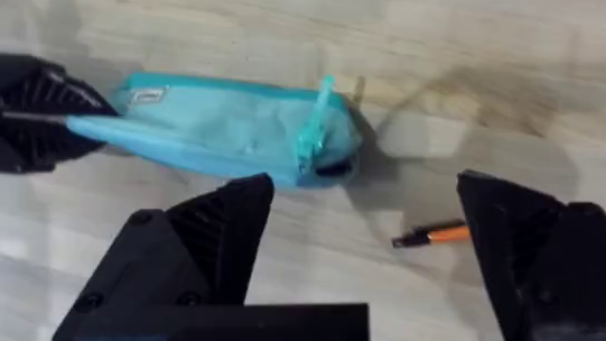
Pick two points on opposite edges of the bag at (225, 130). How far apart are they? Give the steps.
Physical size ≈ 21.7 cm
Endpoints: (68, 128), (357, 132)
Size in the image = √((357 − 68)² + (132 − 128)²) = 289 px
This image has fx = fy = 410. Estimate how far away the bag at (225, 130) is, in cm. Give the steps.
Distance = focal length × physical size / size in the image = 410 × 21.7 / 289 = 30.8 cm
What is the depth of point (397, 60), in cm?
35.3
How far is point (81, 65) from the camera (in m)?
0.41
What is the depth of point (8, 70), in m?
0.30
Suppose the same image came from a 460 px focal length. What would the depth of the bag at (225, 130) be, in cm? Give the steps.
Distance = focal length × physical size / size in the image = 460 × 21.7 / 289 = 34.5 cm
